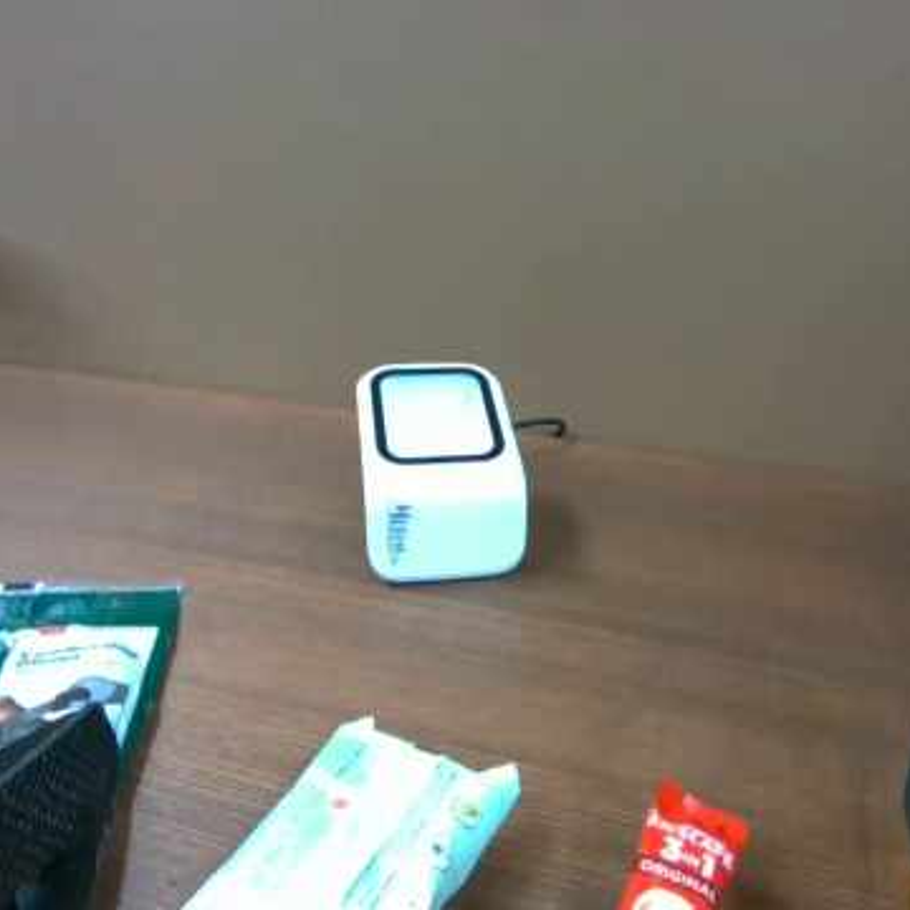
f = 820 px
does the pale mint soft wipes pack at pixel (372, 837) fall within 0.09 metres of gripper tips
No
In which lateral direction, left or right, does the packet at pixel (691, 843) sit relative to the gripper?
From the hand's current position, the packet at pixel (691, 843) is to the right.
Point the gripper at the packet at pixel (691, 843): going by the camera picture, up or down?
In my own camera frame, to point at the packet at pixel (691, 843) I have to go down.
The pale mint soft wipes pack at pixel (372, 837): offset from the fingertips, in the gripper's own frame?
The TCP reaches the pale mint soft wipes pack at pixel (372, 837) after a tool-frame translation of 0.046 metres to the left, 0.154 metres down and 0.118 metres forward.
